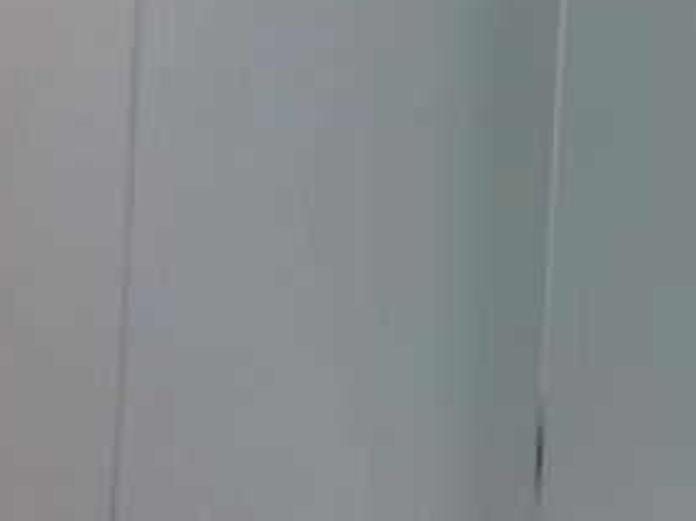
[INFO] distance the point at (587,272) to the point at (505,21) (metres): 0.173
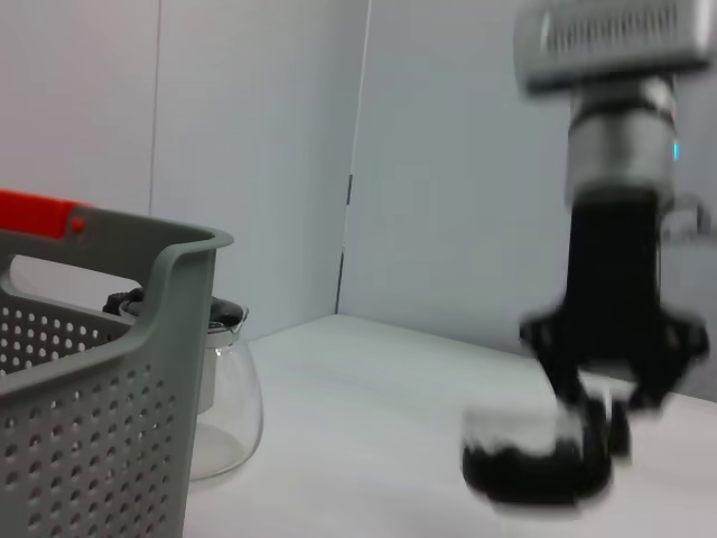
[INFO] distance the point at (155,360) to the point at (505,344) (metres): 0.712
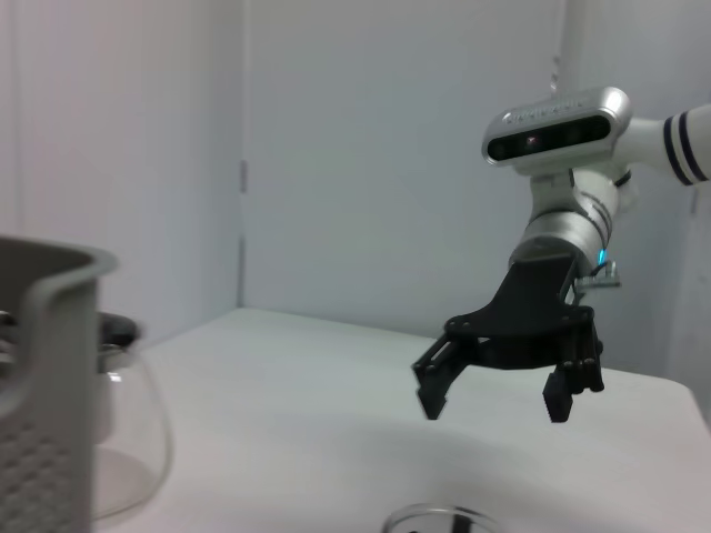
[INFO] distance the point at (616,40) to the point at (207,312) (metres): 0.612
